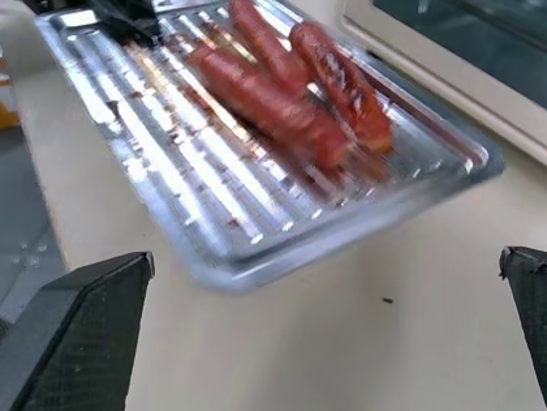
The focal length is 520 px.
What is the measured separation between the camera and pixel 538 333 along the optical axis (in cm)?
8.6

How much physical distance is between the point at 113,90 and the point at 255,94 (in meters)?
0.071

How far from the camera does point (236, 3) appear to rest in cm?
29.5

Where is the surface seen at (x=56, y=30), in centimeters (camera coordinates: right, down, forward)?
(-11.7, -9.4, 28.8)

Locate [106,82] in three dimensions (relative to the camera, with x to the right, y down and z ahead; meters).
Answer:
(-0.081, -0.060, 0.258)

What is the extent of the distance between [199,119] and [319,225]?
0.298 feet

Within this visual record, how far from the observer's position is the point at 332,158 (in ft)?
0.701

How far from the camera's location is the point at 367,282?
248 millimetres

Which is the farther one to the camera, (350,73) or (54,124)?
(54,124)

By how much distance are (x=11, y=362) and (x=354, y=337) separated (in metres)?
0.180

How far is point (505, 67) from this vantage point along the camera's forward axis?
303mm

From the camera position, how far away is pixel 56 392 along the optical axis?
0.065 metres

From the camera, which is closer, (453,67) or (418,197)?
(418,197)

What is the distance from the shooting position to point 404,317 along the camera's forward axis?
232 millimetres

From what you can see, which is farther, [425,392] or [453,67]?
[453,67]

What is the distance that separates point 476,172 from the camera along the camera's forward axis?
0.677 feet

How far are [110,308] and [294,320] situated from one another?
0.158m

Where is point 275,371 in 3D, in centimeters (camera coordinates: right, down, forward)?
(0.1, 7.0, 21.5)

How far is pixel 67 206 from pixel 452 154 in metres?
0.199

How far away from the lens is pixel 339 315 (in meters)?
0.235

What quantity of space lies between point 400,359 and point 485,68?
195 millimetres
